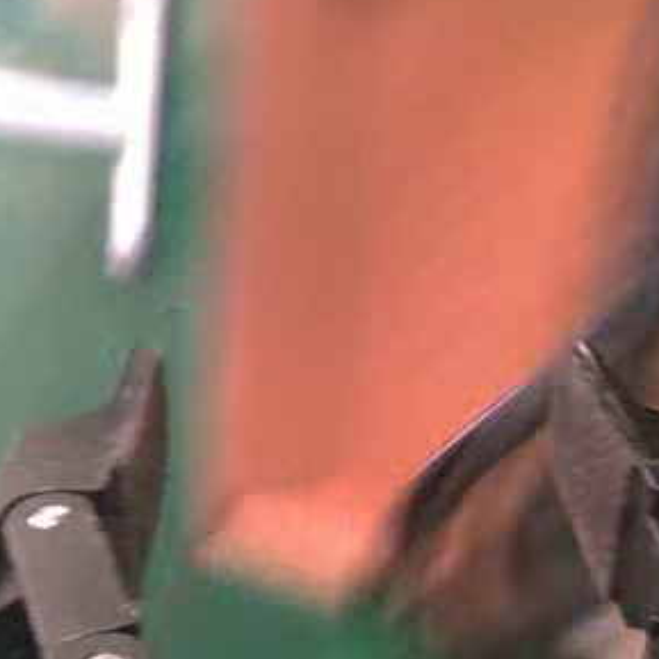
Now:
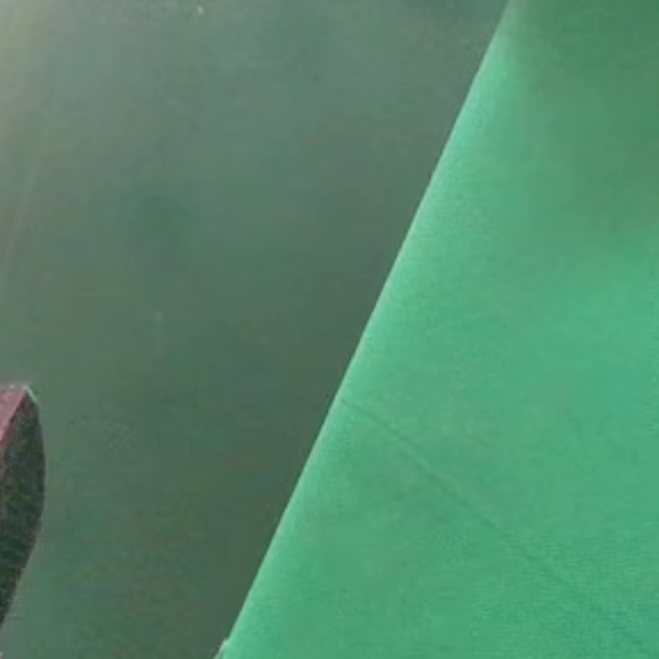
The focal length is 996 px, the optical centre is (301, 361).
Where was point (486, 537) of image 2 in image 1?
out of view
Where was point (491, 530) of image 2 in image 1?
out of view
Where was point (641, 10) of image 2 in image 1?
out of view
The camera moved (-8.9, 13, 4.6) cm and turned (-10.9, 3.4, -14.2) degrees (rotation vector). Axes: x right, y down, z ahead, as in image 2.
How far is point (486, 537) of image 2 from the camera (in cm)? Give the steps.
Same point in image 1: out of view, so can't triangulate
Depth ≈ 29.0 cm
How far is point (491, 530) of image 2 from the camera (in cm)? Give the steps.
Same point in image 1: out of view, so can't triangulate
Depth ≈ 28.9 cm
